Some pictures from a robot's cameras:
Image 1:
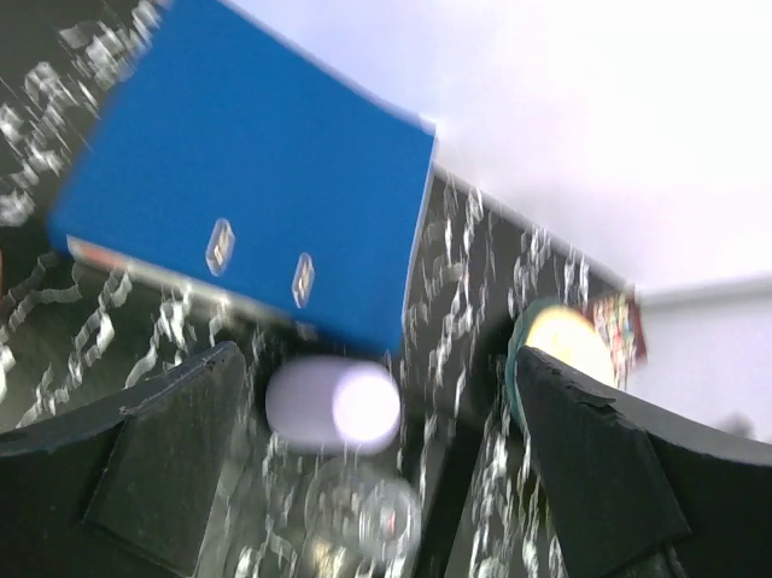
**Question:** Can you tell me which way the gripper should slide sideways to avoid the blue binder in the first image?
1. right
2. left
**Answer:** 1

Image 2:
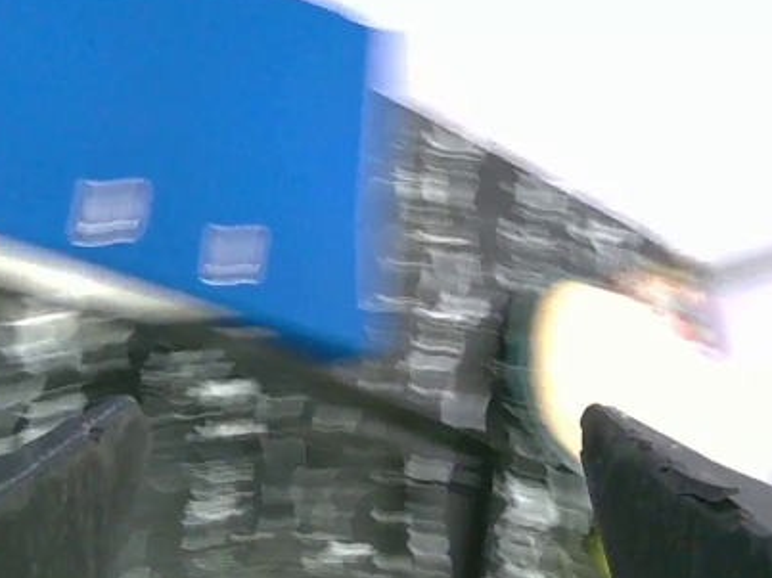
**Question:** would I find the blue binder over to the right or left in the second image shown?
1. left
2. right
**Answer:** 1

